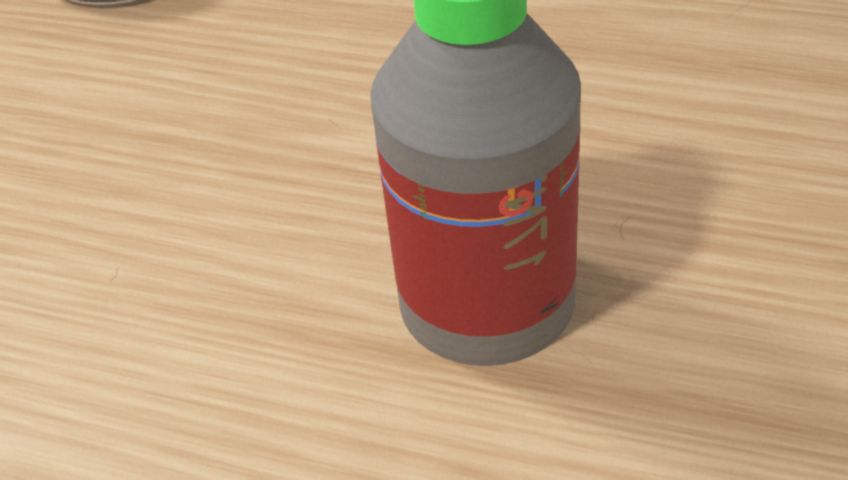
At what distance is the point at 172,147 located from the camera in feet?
1.491

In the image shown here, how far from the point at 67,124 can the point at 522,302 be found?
22.5 centimetres

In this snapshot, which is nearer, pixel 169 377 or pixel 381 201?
pixel 169 377

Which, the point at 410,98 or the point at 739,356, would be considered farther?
the point at 739,356

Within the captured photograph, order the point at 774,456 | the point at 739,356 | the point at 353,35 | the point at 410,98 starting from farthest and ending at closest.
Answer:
the point at 353,35 → the point at 739,356 → the point at 774,456 → the point at 410,98

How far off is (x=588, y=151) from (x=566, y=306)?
88 millimetres

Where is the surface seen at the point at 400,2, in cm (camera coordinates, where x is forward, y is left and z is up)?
(51.2, 1.1, 10.6)

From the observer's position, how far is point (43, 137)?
465 millimetres

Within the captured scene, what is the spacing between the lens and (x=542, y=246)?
33.5 centimetres

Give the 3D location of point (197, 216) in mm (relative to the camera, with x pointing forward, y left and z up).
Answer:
(425, 84, 9)

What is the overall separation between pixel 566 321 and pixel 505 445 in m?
0.050

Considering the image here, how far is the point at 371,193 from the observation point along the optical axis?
1.401 feet

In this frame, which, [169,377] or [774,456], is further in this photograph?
[169,377]

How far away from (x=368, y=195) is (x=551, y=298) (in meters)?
0.100

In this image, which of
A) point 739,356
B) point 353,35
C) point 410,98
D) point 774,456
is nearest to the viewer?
point 410,98

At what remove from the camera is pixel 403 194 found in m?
0.325

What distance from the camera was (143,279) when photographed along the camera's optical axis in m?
0.405

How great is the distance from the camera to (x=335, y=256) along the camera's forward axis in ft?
1.331

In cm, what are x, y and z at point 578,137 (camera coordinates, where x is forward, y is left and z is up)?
(32.5, -4.4, 2.9)

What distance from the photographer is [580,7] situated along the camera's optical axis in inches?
19.65

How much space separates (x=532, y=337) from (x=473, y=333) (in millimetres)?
20

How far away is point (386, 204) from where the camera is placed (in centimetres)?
34.4

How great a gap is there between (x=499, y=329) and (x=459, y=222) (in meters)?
0.048
